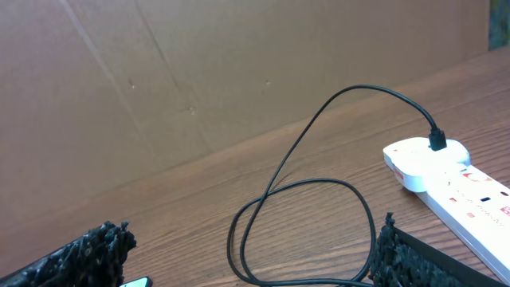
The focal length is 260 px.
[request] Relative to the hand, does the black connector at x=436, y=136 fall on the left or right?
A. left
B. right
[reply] B
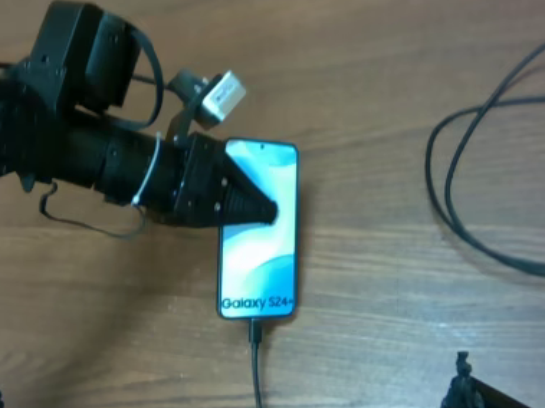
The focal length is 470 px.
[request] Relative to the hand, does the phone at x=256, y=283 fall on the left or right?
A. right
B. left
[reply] A
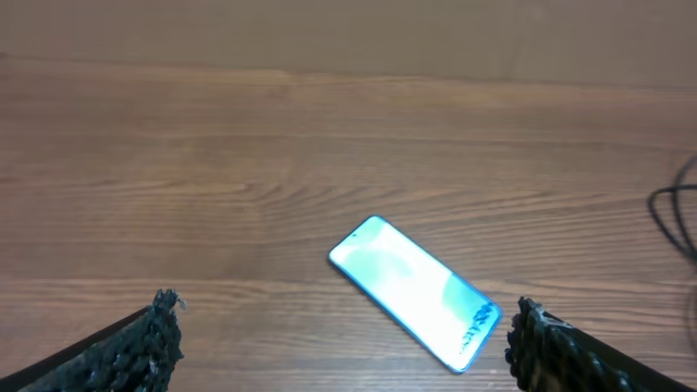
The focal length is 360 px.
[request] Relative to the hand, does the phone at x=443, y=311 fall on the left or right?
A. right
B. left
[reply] A
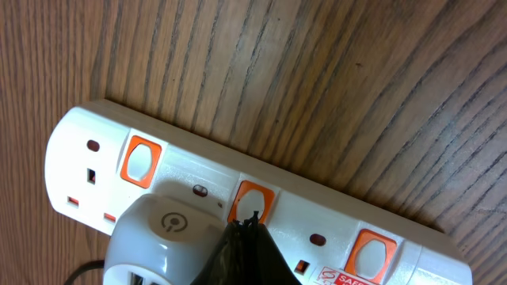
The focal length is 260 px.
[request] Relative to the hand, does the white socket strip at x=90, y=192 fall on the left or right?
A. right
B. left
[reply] B
